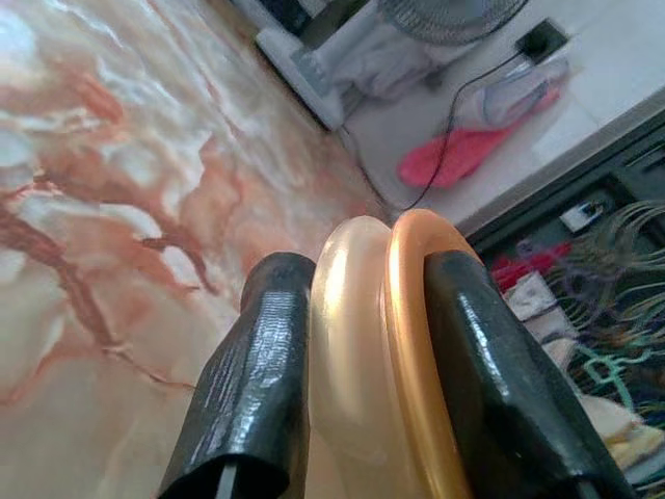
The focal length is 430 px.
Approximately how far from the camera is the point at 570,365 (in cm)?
77.2

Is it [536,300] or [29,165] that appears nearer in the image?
[29,165]

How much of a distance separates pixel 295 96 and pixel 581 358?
720 mm

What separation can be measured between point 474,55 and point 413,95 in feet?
0.55

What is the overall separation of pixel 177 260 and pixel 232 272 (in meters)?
0.04

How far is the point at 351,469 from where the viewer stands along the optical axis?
2.62 inches

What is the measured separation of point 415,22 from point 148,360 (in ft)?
2.63

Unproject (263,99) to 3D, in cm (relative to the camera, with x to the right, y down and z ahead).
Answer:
(-10.3, -21.4, 60.2)

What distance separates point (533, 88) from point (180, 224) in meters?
0.86

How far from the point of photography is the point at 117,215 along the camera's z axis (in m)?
0.23

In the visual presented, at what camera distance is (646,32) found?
85.3cm

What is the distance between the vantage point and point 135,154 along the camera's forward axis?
10.85 inches

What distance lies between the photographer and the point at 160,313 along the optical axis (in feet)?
0.69

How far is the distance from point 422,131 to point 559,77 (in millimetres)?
309

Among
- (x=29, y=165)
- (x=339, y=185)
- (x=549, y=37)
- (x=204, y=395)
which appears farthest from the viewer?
(x=549, y=37)

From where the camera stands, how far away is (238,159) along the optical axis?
0.41 metres

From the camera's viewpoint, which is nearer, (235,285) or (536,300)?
(235,285)

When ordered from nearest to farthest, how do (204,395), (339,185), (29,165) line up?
(204,395) < (29,165) < (339,185)

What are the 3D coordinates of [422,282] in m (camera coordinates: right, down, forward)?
(0.017, 0.007, 0.083)

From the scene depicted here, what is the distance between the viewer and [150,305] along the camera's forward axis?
8.22 inches

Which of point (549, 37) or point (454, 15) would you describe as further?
point (549, 37)

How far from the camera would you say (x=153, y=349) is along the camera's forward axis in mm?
195

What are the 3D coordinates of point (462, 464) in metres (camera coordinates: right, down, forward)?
(0.020, 0.033, 0.065)
